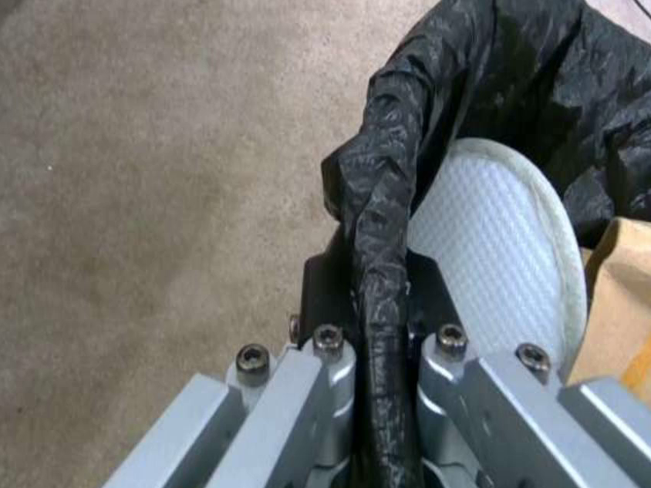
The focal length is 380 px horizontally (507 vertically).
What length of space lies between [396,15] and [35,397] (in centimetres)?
73.6

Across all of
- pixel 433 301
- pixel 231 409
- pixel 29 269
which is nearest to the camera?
pixel 231 409

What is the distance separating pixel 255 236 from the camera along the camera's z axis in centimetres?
51.7

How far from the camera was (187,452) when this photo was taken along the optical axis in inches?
2.65

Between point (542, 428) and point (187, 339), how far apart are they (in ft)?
1.437

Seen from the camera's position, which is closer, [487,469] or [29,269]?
[487,469]

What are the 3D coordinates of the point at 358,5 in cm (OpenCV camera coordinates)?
(6.3, -34.4, 72.8)

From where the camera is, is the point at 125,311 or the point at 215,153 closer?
the point at 125,311

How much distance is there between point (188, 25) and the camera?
59.2cm

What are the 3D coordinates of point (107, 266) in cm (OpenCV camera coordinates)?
(-25.8, 2.0, 44.8)

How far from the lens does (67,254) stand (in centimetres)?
43.9

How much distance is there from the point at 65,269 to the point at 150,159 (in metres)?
0.144

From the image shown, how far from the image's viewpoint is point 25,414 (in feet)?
1.253

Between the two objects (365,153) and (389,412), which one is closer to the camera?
(389,412)

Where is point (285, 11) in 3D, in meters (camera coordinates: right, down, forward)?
(-0.070, -0.306, 0.665)

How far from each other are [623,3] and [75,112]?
1388 millimetres

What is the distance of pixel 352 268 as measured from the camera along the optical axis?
11.3 cm

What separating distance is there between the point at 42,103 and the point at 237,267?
294 mm

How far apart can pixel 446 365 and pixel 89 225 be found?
1.586ft

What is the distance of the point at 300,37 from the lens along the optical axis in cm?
65.6

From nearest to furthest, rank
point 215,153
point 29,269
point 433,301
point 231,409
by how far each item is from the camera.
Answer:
1. point 231,409
2. point 433,301
3. point 29,269
4. point 215,153

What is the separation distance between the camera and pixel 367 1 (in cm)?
74.1

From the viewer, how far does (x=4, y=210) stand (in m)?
0.434
